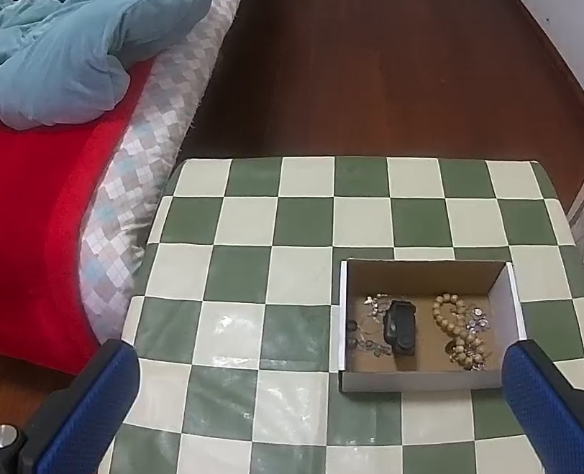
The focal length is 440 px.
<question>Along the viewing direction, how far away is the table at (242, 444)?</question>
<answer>41.9 cm.</answer>
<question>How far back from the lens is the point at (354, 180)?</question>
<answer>60.9 cm.</answer>
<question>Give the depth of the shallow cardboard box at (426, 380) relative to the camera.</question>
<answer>39.5 cm.</answer>
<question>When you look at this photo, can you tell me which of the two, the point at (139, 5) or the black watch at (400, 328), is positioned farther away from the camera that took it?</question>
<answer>The point at (139, 5).</answer>
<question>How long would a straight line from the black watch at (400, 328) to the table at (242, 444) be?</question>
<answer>20.2 cm.</answer>
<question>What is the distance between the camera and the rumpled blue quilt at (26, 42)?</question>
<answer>64.0 cm.</answer>
